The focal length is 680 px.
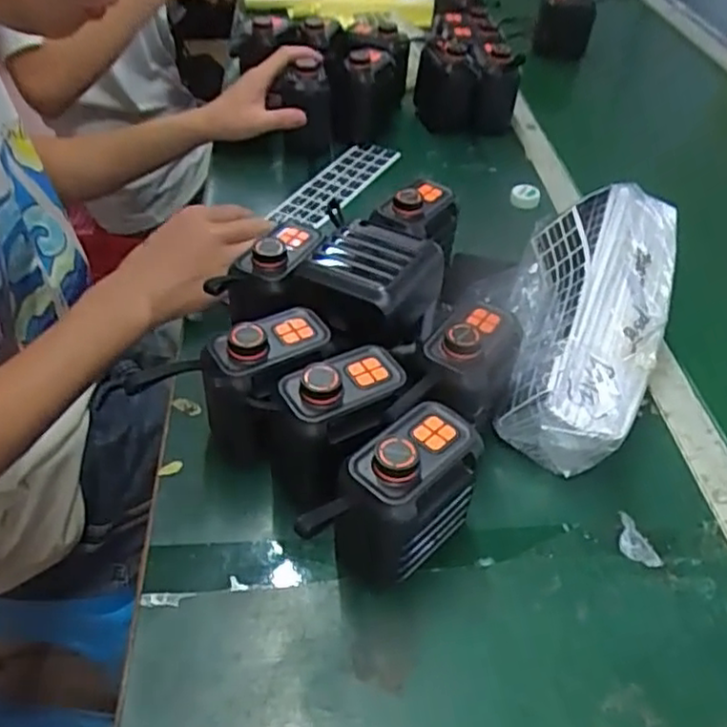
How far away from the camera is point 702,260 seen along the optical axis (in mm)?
1238

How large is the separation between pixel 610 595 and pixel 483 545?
85 millimetres

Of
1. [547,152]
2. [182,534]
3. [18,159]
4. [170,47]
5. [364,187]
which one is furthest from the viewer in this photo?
[170,47]

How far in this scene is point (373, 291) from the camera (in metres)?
0.463

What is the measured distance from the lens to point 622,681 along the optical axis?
39.7cm

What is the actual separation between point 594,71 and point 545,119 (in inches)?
4.36

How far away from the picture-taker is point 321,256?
0.500m

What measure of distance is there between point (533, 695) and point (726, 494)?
8.71 inches

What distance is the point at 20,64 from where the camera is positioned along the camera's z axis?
0.854 meters

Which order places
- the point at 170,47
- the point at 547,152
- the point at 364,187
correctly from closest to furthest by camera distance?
the point at 364,187 < the point at 547,152 < the point at 170,47

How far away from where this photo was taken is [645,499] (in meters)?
0.491

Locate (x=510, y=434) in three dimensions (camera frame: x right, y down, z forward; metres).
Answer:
(0.108, 0.052, 0.499)

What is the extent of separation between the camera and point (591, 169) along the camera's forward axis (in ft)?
3.960

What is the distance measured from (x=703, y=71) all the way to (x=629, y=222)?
680mm

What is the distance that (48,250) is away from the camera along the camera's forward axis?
0.658 metres

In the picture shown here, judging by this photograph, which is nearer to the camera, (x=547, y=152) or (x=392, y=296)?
(x=392, y=296)

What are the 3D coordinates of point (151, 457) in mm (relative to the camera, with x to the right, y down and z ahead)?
(-213, 94, 679)

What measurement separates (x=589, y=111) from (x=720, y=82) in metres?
0.235

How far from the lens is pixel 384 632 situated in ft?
1.349

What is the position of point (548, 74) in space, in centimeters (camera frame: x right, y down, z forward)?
(29.7, -46.5, 109.2)

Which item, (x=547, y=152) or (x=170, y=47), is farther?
(x=170, y=47)

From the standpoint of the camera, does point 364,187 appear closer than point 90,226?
Yes

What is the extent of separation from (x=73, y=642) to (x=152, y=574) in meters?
0.454
